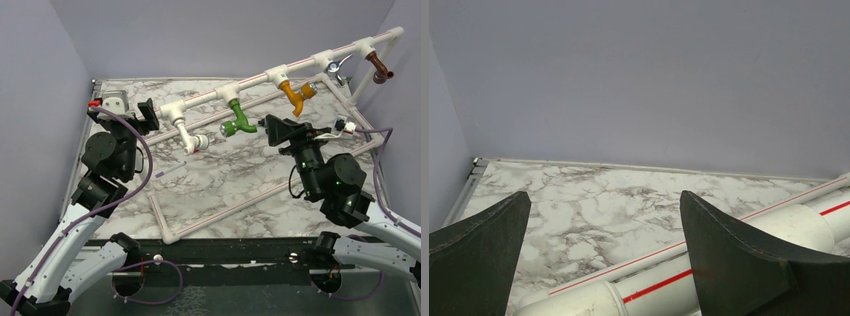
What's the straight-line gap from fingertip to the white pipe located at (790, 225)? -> approx. 10.0 cm
